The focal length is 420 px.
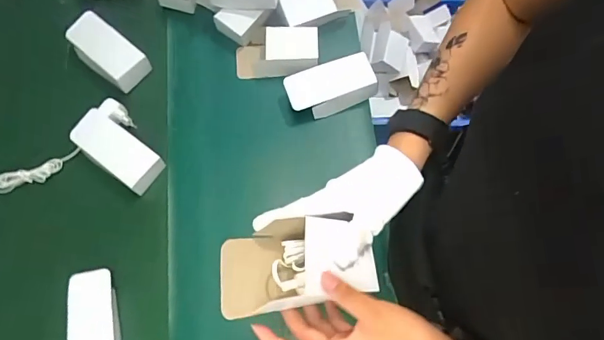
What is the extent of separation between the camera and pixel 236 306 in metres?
0.334

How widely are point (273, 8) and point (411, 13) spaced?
554 millimetres

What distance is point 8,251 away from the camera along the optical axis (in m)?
0.697

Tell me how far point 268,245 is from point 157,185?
0.425 metres

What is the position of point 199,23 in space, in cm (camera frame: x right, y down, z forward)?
(-19.2, -27.3, 78.4)

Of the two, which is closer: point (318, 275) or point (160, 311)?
point (318, 275)

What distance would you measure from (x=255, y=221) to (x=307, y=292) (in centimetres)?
7.5

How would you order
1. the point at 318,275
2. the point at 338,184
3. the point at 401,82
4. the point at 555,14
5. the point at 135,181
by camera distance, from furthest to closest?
the point at 401,82
the point at 135,181
the point at 338,184
the point at 318,275
the point at 555,14

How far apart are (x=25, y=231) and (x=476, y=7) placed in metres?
0.744

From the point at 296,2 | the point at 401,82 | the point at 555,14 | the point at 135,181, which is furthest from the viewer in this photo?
the point at 401,82

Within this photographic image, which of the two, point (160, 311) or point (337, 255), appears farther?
point (160, 311)

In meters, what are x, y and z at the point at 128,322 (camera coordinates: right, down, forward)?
(-0.297, 0.261, 0.721)

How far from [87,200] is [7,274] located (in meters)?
0.173

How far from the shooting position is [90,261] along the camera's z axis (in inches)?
28.87

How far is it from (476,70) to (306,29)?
1.291ft

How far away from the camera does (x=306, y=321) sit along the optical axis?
0.370 m

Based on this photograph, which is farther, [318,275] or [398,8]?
[398,8]

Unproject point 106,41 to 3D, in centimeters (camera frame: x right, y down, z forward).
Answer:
(-33.5, -22.0, 72.0)

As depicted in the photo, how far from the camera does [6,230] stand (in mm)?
694

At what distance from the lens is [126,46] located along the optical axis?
72.6 cm

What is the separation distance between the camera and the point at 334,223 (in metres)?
0.382

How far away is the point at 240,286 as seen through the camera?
339 millimetres

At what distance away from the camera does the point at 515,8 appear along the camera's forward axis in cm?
39.1
